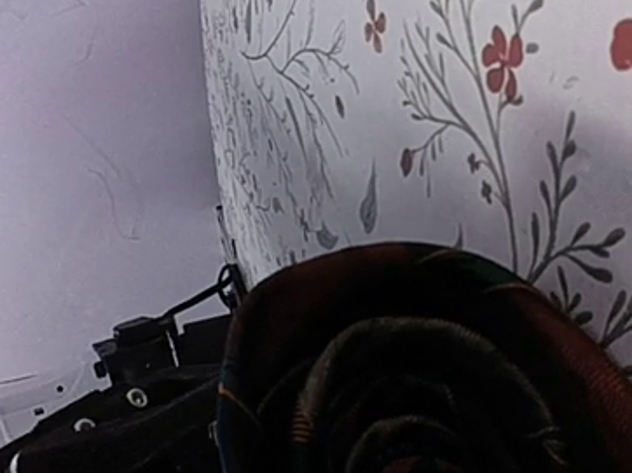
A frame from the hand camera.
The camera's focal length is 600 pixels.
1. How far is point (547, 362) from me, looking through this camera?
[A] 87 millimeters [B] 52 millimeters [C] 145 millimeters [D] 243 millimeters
[A] 87 millimeters
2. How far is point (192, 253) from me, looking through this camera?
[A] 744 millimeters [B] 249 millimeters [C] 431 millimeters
[A] 744 millimeters
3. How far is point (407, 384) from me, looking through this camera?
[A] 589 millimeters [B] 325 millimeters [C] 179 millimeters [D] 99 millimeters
[D] 99 millimeters
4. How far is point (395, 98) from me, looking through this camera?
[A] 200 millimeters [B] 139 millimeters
[B] 139 millimeters
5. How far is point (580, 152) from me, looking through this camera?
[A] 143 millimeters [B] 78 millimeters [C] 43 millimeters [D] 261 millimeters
[B] 78 millimeters
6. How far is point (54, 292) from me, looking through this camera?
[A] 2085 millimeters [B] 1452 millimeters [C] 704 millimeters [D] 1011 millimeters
[C] 704 millimeters
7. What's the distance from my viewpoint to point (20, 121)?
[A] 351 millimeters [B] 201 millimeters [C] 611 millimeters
[C] 611 millimeters
